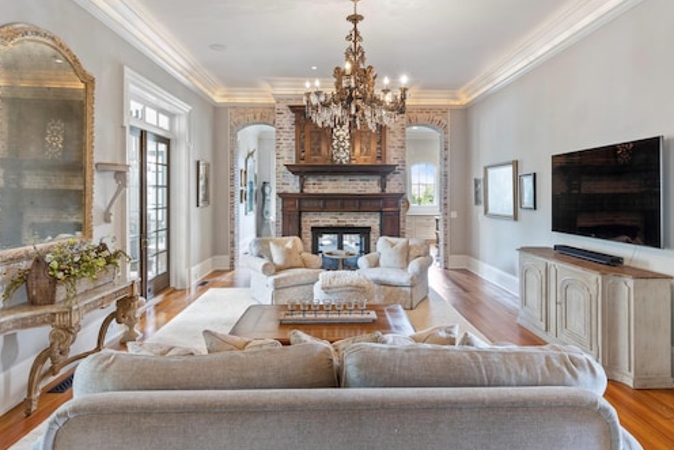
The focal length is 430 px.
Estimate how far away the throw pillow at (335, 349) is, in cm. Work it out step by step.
Opposite edges: (288, 337), (382, 339)
Actual size ≈ 38.7 cm
Size in pixels = √((382 − 288)² + (339 − 337)²) = 94 px
Depth = focal length × actual size / size in pixels = 430 × 38.7 / 94 = 177.0 cm
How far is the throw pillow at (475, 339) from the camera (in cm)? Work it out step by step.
Opposite edges: (456, 341), (492, 344)
Actual size ≈ 14.3 cm
Size in pixels = √((492 − 456)² + (344 − 341)²) = 36 px
Depth = focal length × actual size / size in pixels = 430 × 14.3 / 36 = 170.8 cm
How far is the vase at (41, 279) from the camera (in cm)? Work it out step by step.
Opposite edges: (41, 255), (41, 305)
Actual size ≈ 33.5 cm
Size in pixels = 305 − 255 = 50 px
Depth = focal length × actual size / size in pixels = 430 × 33.5 / 50 = 288.1 cm
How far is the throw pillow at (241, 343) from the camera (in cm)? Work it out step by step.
Opposite edges: (203, 341), (280, 341)
Actual size ≈ 30.7 cm
Size in pixels = 280 − 203 = 77 px
Depth = focal length × actual size / size in pixels = 430 × 30.7 / 77 = 171.4 cm
